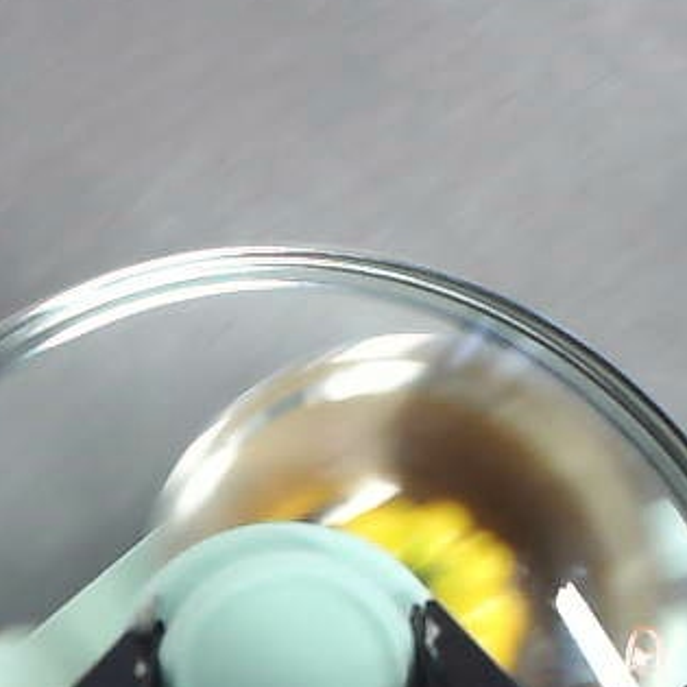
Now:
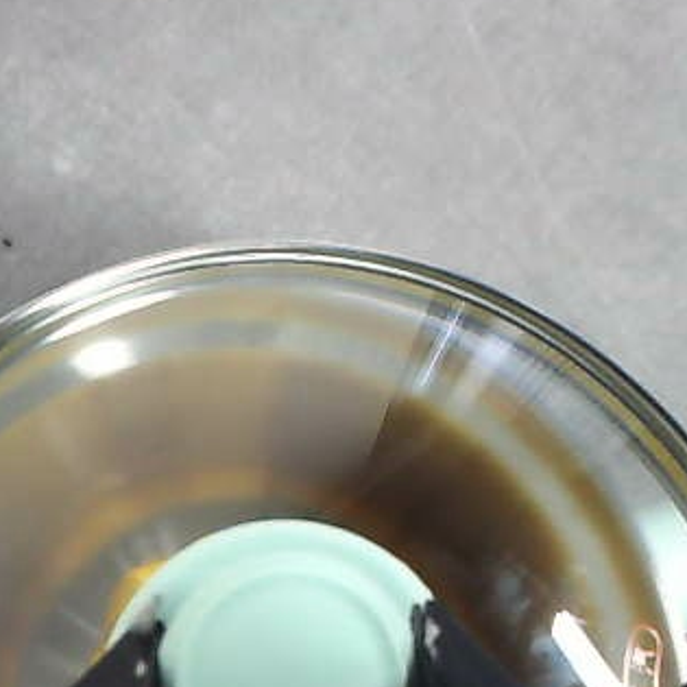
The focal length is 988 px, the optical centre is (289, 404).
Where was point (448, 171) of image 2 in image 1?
[532, 292]
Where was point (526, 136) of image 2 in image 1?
[591, 271]
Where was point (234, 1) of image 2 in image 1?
[379, 165]
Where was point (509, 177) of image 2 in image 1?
[577, 299]
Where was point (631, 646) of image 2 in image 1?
moved
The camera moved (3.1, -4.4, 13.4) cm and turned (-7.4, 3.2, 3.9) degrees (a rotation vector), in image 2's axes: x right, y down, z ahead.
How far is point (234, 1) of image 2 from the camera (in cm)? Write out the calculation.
In image 1: (379, 165)
Lens distortion: small
Without the rotation = (379, 165) rotated by (7.4, -3.2, -3.9) degrees = (305, 22)
Shift in x = 305 − 234 = 71 px
Pixels from centre = 305 − 289 = 16 px
Depth = (focal length × move right − pixels from centre × move ahead) ÷ shift = (988 × 3.1 − 16 × 13.4) ÷ 71 = (3062.8 − 214.4) ÷ 71 = 2848.4 ÷ 71 = 40.1 cm
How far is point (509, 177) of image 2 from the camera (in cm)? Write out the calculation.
In image 1: (577, 299)
Lens distortion: small
Without the rotation = (577, 299) rotated by (7.4, -3.2, -3.9) degrees = (512, 152)
Shift in y = 152 − 177 = -25 px
Pixels from centre = 152 − 404 = -252 px
Depth = (focal length × move down − pixels from centre × move ahead) ÷ shift = (988 × (-4.4) − (-252) × 13.4) ÷ (-25) = (-4347.2 − (-3376.8)) ÷ (-25) = -970.4 ÷ (-25) = 38.8 cm
